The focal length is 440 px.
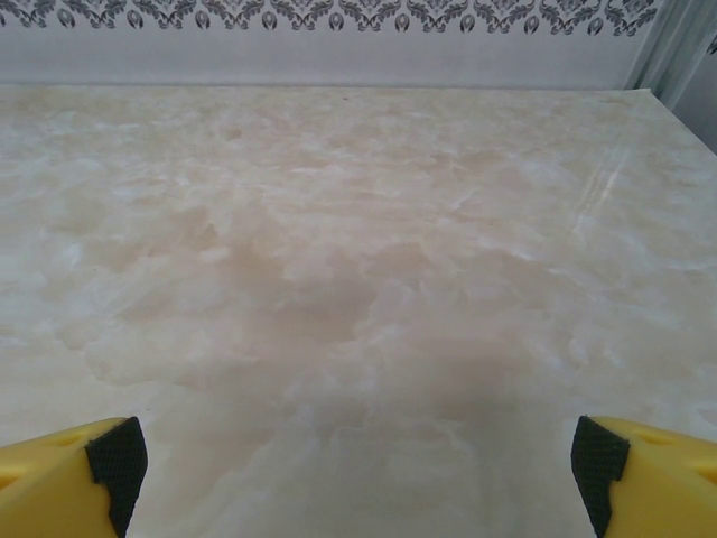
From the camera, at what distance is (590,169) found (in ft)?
1.05

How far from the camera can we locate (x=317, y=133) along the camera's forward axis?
0.34 meters

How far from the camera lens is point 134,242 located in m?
0.26

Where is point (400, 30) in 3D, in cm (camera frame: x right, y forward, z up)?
(3.8, 40.0, 22.2)

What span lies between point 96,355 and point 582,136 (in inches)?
14.50

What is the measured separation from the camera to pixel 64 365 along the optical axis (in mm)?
199

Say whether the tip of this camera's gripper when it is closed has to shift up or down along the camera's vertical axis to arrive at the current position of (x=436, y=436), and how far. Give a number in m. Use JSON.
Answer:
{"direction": "down", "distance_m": 0.032}

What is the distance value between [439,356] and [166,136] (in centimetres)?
26.9

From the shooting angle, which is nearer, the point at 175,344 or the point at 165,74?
the point at 175,344

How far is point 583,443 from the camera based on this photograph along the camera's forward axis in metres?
0.09

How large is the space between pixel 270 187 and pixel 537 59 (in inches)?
11.88

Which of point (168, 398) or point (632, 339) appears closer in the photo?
point (168, 398)

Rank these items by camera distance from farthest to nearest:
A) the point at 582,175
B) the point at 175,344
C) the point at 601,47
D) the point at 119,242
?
the point at 601,47 > the point at 582,175 > the point at 119,242 > the point at 175,344

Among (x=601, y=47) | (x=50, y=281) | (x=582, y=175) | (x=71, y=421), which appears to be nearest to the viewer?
(x=71, y=421)

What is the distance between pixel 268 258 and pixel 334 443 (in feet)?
0.37

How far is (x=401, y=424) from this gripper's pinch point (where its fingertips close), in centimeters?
9.7

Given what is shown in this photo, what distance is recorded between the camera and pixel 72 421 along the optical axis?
0.595 feet

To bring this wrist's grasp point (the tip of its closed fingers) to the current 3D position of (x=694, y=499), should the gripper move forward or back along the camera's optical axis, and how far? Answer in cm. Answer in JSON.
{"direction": "back", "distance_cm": 3.1}

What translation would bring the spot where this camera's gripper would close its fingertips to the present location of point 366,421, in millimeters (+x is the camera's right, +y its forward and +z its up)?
(3, 92, -27)

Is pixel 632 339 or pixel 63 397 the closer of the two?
pixel 63 397

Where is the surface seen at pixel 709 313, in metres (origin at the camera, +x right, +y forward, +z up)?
(0.185, 0.230, -0.021)

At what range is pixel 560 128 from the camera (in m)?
0.36

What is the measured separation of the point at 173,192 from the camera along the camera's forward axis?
11.36 inches

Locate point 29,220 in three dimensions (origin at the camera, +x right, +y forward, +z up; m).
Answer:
(-0.201, 0.266, 0.033)

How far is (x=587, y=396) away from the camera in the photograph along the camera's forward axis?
0.640 feet

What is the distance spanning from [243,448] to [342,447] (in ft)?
0.13

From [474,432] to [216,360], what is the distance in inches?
4.67
